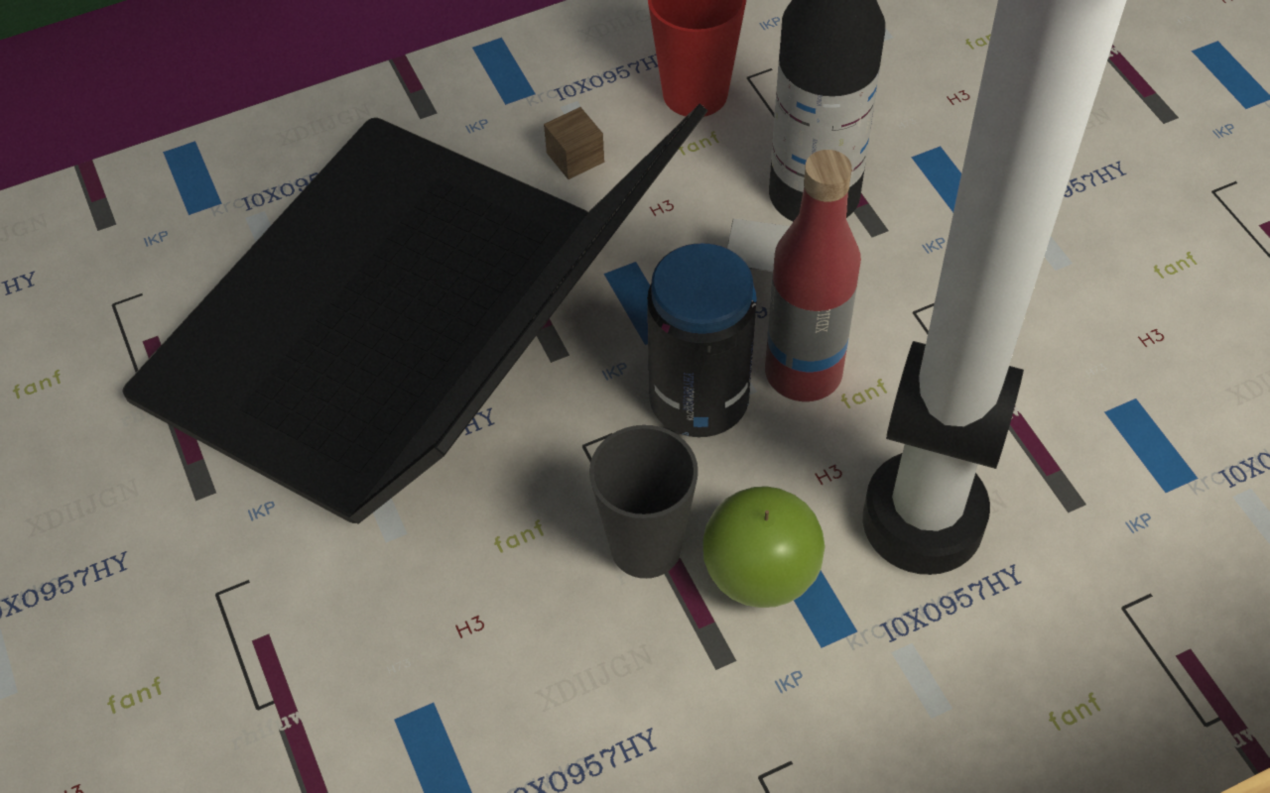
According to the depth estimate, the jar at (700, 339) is 109 cm from the camera.
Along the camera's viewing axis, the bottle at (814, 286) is 110 cm out.
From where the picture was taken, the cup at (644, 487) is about 113 cm away.
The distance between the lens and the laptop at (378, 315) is 125 cm.
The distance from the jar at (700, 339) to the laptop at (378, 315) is 29 cm.
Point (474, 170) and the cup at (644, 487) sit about 35 cm from each other.
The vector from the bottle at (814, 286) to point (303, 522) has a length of 41 cm.
